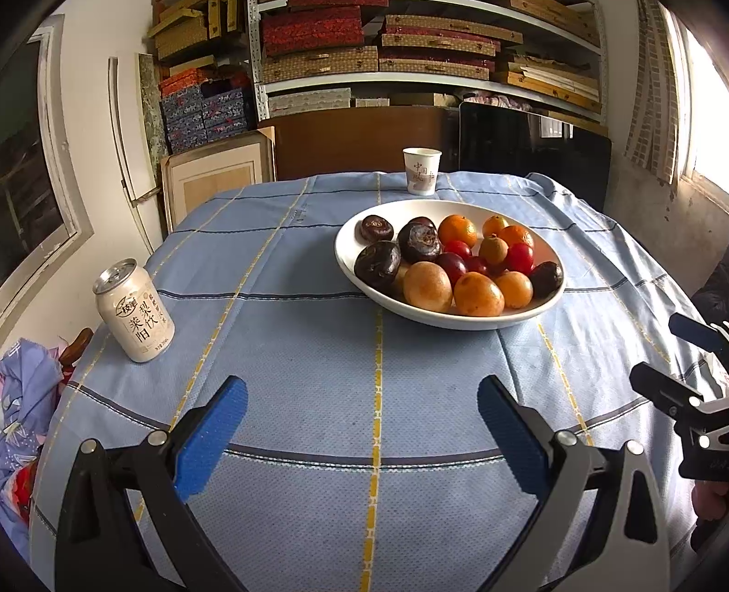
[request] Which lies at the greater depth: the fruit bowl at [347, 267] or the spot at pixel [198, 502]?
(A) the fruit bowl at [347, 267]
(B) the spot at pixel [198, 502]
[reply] A
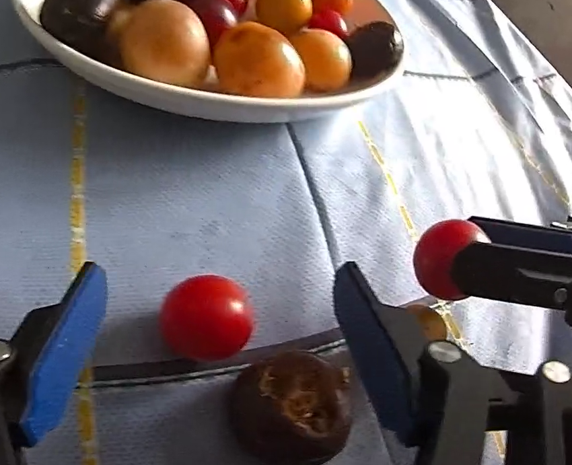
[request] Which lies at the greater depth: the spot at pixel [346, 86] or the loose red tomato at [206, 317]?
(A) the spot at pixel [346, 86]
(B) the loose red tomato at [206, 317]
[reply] A
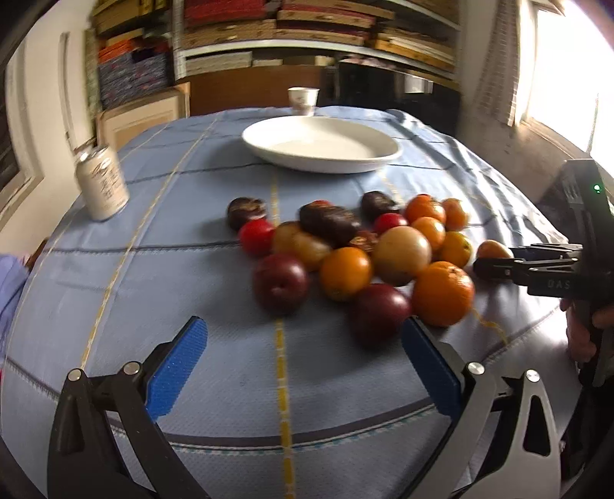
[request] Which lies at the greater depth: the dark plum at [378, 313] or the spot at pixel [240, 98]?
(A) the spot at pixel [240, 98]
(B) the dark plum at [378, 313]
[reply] A
